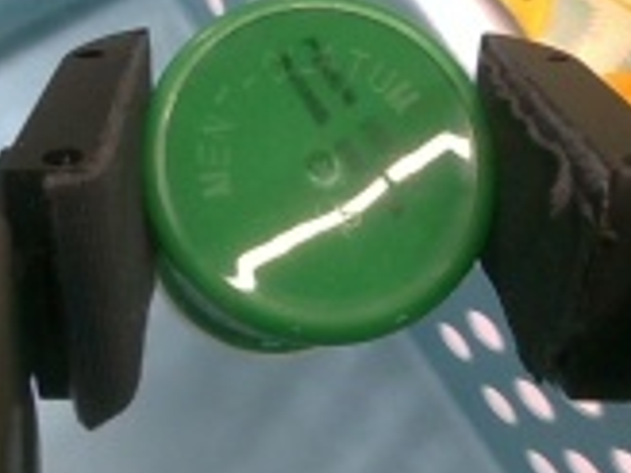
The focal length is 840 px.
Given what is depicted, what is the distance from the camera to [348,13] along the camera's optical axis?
0.092 m

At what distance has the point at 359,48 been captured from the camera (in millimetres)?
91

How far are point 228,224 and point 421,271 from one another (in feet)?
0.066

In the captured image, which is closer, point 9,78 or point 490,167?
point 490,167

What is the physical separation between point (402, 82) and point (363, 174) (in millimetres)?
12

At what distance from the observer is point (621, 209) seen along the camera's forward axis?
0.077 meters

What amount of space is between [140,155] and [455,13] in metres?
0.057

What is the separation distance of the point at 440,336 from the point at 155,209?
0.104 meters

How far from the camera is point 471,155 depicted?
9.2 cm

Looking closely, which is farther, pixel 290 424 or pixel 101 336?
pixel 290 424

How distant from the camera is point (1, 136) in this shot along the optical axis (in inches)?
7.43

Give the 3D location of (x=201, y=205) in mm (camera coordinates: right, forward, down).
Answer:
(-12, 85, -3)

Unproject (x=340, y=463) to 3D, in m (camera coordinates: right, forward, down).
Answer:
(0.005, 0.184, 0.048)

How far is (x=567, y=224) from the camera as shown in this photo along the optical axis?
8.4 cm

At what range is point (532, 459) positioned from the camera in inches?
6.74

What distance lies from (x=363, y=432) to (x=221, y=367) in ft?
0.112

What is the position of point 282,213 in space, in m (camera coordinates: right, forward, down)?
(-0.004, 0.086, -0.002)

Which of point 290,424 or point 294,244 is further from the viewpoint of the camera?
point 290,424

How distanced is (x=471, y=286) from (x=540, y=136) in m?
0.068

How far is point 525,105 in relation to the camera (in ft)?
0.298

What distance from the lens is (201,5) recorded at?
0.192 meters
